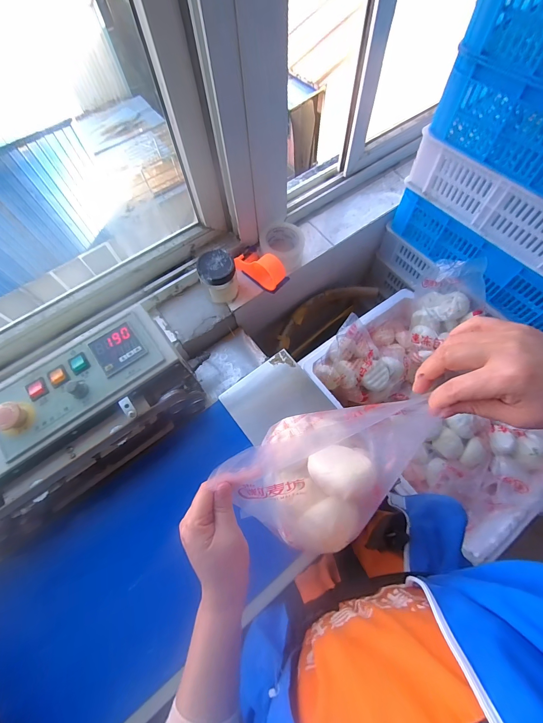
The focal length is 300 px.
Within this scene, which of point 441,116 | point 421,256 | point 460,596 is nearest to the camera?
point 460,596

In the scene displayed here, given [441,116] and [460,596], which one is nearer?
[460,596]

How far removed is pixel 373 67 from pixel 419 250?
0.42m

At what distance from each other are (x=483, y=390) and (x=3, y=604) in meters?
0.69

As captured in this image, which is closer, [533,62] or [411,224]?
[533,62]

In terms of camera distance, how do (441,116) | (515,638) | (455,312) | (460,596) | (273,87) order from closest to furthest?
(515,638) < (460,596) < (273,87) < (441,116) < (455,312)

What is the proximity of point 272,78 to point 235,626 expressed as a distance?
30.86 inches

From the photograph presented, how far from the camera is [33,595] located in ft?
1.57

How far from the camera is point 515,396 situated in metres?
0.23

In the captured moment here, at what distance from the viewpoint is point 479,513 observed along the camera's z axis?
70.5cm

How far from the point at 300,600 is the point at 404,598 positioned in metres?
0.14

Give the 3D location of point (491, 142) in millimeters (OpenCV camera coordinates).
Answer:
(421, -419, 576)

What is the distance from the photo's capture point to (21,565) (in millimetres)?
467

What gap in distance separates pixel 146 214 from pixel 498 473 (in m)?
0.97

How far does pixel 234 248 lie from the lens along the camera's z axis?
76.6cm

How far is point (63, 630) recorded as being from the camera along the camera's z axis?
1.628ft

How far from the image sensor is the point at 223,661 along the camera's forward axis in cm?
29.0

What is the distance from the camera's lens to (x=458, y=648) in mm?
209

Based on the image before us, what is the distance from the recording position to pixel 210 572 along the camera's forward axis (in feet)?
0.95

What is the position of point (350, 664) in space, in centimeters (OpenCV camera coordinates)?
(6.2, 23.8, 23.6)

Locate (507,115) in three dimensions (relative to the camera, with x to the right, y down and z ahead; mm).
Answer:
(419, -437, 534)

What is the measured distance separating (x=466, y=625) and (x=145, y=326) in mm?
507

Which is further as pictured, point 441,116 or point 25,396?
point 441,116
